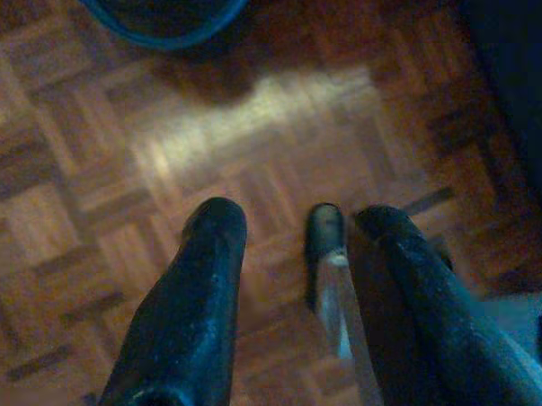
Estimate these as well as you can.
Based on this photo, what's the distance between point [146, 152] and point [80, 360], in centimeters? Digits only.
39.7
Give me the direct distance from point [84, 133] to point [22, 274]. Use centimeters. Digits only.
27.8
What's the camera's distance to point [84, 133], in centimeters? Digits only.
63.6
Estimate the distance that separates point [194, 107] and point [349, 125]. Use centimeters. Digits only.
27.6
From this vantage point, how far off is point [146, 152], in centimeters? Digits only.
63.8
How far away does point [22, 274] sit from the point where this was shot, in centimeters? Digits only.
64.6
